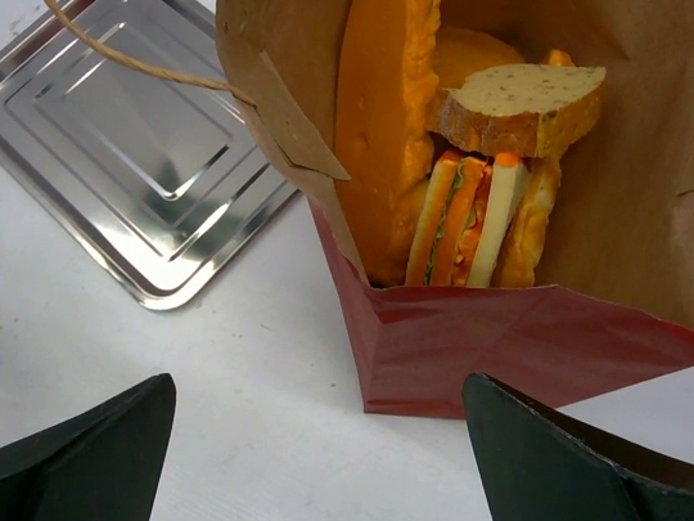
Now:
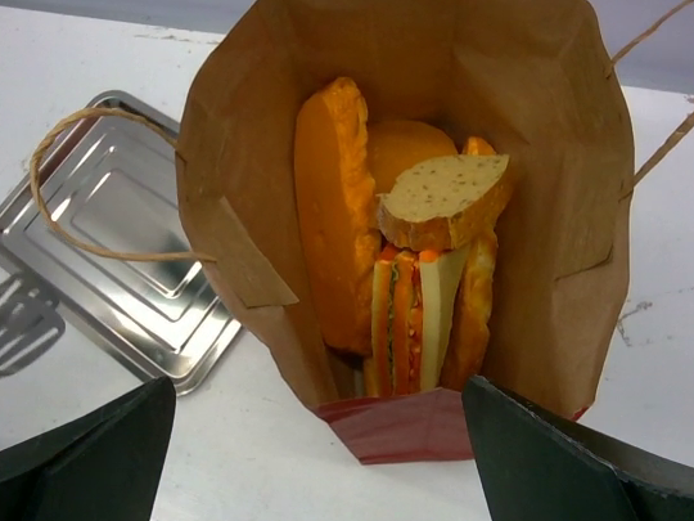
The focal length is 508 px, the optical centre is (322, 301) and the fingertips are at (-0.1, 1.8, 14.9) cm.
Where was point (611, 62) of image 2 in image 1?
out of view
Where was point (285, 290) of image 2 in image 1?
[335, 163]
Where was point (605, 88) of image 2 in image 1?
out of view
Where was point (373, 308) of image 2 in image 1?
[419, 223]
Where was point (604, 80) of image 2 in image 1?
out of view
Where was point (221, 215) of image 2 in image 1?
[262, 68]
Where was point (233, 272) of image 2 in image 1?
[275, 123]
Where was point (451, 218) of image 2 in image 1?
[544, 115]
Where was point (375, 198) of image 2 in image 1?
[441, 94]
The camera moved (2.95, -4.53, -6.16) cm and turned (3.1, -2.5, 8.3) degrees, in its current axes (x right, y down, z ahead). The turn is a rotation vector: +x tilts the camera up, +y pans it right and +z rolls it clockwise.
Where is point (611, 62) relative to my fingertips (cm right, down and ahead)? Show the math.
Match in image 1: out of view, so can't triangulate
Estimated depth ≈ 26.4 cm
Right of the camera ≈ 15.2 cm
Down from the camera ≈ -12.6 cm
From the fingertips = (right, down, depth) - fingertips = (15.2, -12.6, 26.4) - (-0.1, 1.8, 14.9) = (15.3, -14.4, 11.5) cm
Between the fingers? no
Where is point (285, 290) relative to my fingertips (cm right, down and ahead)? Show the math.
Match in image 1: (335, 163)
Lens distortion: small
With the camera's turn undone = (335, 163) rotated by (-3.1, 2.5, -8.3) degrees = (339, 190)
Parallax in y = 190 - 290 = -100 px
Pixels from centre = 190 - 301 = -111 px
Depth = (focal length · move down - pixels from centre · move ahead) / parallax = (508 · (-4.53) - (-111) · (-6.16)) / (-100) = (-2301.24 - 683.76) / (-100) = -2985 / (-100) = 29.9 cm
Right of the camera = (x - centre x) · depth / focal length = (285 - 322) · 29.9 / 508 = -2.2 cm
Down from the camera = (y - centre y) · depth / focal length = (290 - 301) · 29.9 / 508 = -0.6 cm
From the fingertips = (right, down, depth) - fingertips = (-2.2, -0.6, 29.9) - (-0.1, 1.8, 14.9) = (-2.1, -2.4, 15.0) cm
Between the fingers? no
